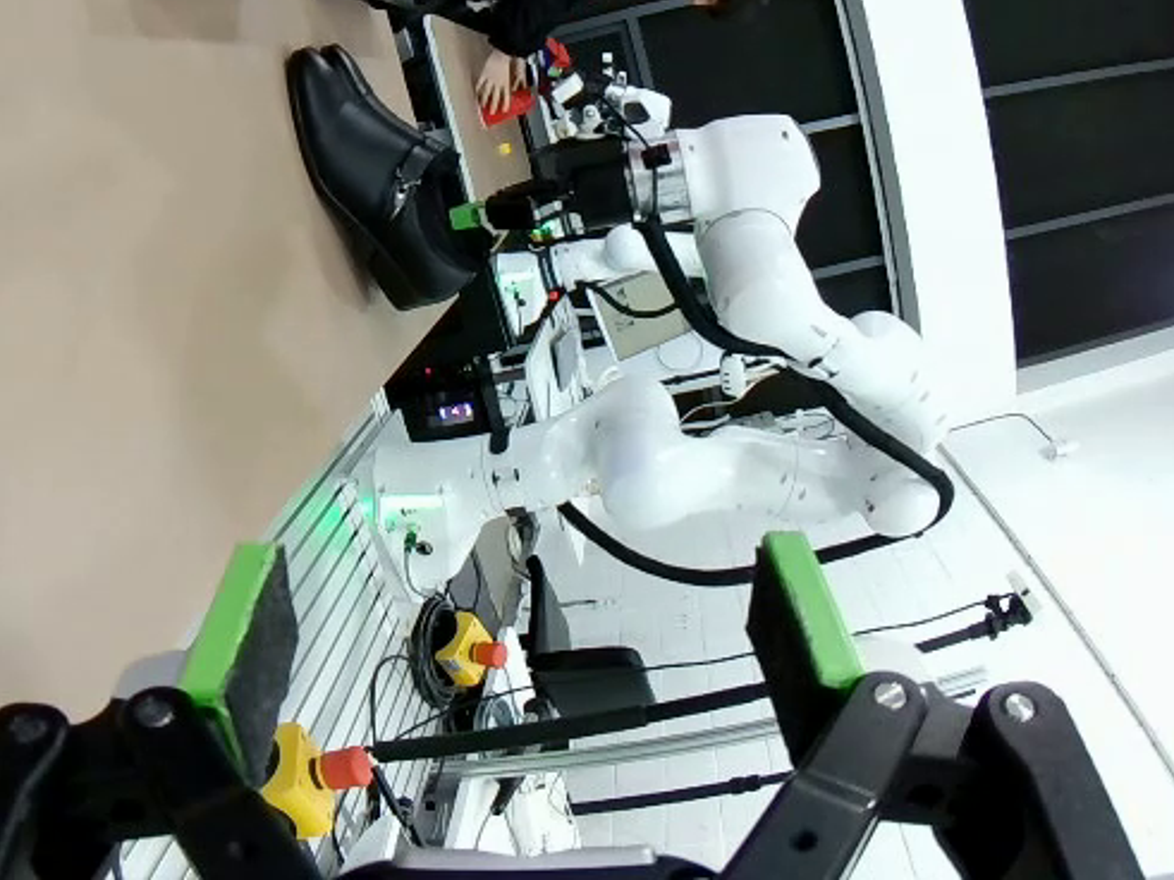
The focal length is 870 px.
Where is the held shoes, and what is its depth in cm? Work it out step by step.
Location: (367, 163)
Edges: (311, 47), (459, 290)
Size in pixels = √((459 - 311)² + (290 - 47)²) = 285 px
True size ≈ 26.5 cm
Distance = focal length · true size / size in pixels = 870 · 26.5 / 285 = 80.9 cm
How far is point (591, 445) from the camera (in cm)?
104.5
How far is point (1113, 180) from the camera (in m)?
3.997
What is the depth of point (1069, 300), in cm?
423.7
